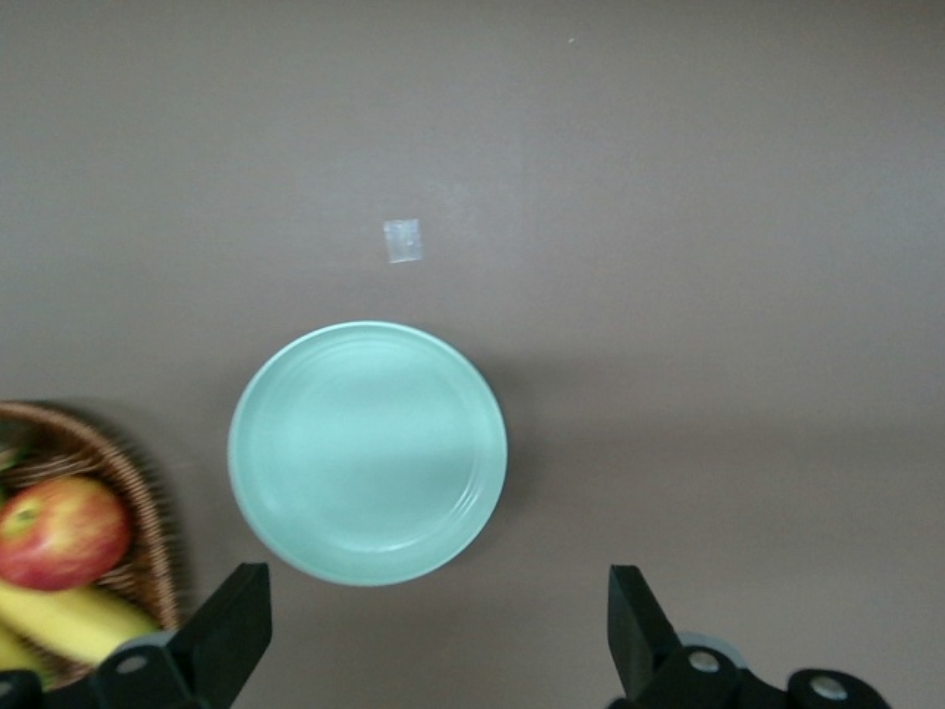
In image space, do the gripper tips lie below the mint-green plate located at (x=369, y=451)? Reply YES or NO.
YES
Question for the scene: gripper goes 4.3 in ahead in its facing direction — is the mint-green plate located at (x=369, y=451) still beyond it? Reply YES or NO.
YES
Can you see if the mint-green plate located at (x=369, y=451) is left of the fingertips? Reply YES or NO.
YES
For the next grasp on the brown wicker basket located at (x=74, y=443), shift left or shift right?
Left
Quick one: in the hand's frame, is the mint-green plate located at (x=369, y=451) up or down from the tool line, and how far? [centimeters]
Down by 3.0 cm
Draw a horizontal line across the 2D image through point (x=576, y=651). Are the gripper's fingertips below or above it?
Above
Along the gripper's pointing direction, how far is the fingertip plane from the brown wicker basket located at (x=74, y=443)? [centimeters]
Around 23.5 cm
